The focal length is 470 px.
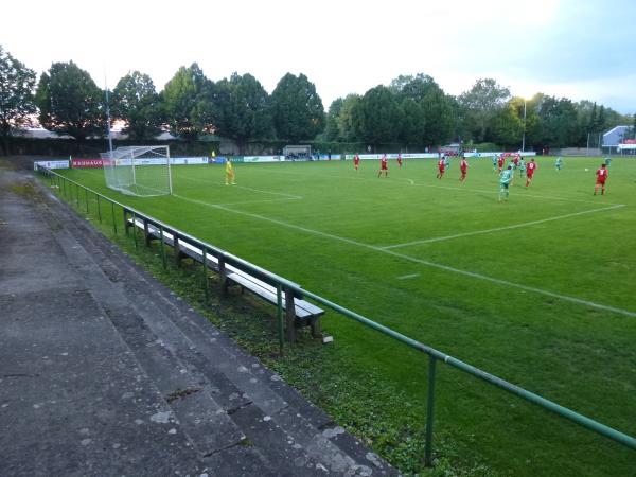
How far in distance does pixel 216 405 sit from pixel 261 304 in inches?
126

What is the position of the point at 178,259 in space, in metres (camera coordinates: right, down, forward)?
(-3.19, 0.47, 10.67)

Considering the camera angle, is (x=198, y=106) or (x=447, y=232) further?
(x=198, y=106)

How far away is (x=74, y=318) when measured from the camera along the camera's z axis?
772cm

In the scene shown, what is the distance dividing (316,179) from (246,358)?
29.7 meters

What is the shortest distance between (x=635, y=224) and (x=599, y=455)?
48.4 ft

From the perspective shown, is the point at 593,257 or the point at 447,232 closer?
the point at 593,257

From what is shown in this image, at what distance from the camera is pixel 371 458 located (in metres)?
4.39

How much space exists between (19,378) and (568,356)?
23.5 feet

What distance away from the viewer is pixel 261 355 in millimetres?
6496

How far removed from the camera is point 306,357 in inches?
254

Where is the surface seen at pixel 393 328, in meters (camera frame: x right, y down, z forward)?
(1.19, 1.41, 7.32)

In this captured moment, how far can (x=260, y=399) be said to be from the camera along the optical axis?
5387 millimetres

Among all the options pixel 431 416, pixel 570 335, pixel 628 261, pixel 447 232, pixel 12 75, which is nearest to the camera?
pixel 431 416

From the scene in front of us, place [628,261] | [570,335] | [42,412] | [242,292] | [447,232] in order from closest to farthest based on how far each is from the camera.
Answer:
[42,412], [570,335], [242,292], [628,261], [447,232]

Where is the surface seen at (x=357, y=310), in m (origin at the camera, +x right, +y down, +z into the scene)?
(0.69, 1.24, 8.10)

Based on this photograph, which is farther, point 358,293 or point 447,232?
point 447,232

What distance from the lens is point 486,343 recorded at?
6.76m

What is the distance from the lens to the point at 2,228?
15727mm

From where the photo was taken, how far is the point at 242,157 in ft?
216

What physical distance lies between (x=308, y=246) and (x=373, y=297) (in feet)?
15.0

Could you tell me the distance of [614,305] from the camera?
8.29 m

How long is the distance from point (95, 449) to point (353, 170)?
1712 inches
